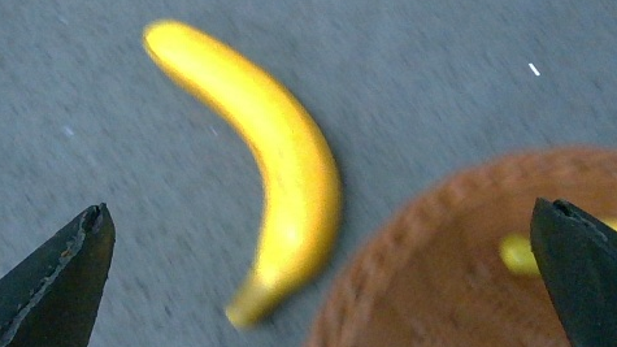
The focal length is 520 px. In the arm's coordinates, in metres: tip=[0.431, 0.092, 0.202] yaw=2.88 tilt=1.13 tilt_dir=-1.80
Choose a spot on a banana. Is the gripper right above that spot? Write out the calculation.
Banana: at (285, 141)
Spot straight below the gripper: (300, 332)
Gap right in the picture: about -0.005 m
Gap up in the picture: about 0.095 m
Picture right, in the arm's axes = (cos(yaw), sin(yaw)) = (cos(2.88), sin(2.88)) = (-0.966, 0.259)
Picture up, in the arm's axes = (-sin(yaw), cos(yaw)) = (-0.259, -0.966)
Move = gap right * picture right + gap up * picture up = -0.005 * (-0.966, 0.259) + 0.095 * (-0.259, -0.966) = (-0.020, -0.093) m
Goal = tip + move = (0.431, 0.092) + (-0.020, -0.093) = (0.411, -0.001) m
Distance to move = sqrt((-0.020)^2 + (-0.093)^2) = 0.095 m
Lined up (within 0.02 m)? 0.095 >= 0.02, so no
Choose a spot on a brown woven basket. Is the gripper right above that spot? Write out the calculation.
Brown woven basket: at (426, 320)
Spot straight below the gripper: (300, 332)
Gap right in the picture: about 0.059 m
Gap up in the picture: about 0.014 m
Picture right, in the arm's axes = (cos(yaw), sin(yaw)) = (cos(2.88), sin(2.88)) = (-0.966, 0.259)
Picture up, in the arm's axes = (-sin(yaw), cos(yaw)) = (-0.259, -0.966)
Move = gap right * picture right + gap up * picture up = 0.059 * (-0.966, 0.259) + 0.014 * (-0.259, -0.966) = (-0.061, 0.002) m
Goal = tip + move = (0.431, 0.092) + (-0.061, 0.002) = (0.370, 0.094) m
Distance to move = sqrt((-0.061)^2 + 0.002^2) = 0.061 m
Lined up (within 0.02 m)? 0.061 >= 0.02, so no
